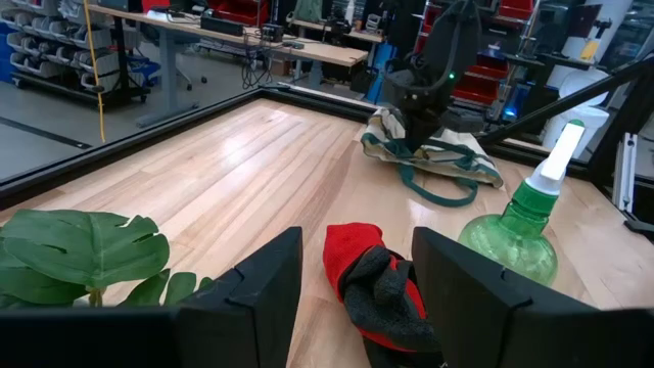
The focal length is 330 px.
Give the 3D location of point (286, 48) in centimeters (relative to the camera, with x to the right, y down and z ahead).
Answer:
(-27.6, -88.3, 210.4)

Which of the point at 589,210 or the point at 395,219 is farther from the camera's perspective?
the point at 589,210

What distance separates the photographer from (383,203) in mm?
444

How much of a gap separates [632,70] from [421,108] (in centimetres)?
41.6

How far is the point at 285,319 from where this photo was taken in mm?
83

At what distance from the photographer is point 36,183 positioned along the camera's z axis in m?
0.337

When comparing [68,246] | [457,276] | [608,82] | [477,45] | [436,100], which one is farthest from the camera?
[608,82]

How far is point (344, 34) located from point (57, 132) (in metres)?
2.251

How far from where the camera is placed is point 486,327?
0.065 metres

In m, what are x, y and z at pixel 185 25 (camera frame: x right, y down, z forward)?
(-1.010, -1.133, 2.295)

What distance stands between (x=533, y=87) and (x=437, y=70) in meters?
3.721

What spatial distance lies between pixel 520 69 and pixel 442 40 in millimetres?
3873

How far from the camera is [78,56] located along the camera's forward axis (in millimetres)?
2669

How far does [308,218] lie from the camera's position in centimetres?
38.5

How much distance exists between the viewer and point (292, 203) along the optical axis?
0.406 metres

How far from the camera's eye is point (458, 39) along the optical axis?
37.9cm

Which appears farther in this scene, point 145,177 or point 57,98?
point 57,98

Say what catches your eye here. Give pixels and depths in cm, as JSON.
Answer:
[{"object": "glove", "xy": [370, 281], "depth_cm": 24.4}]
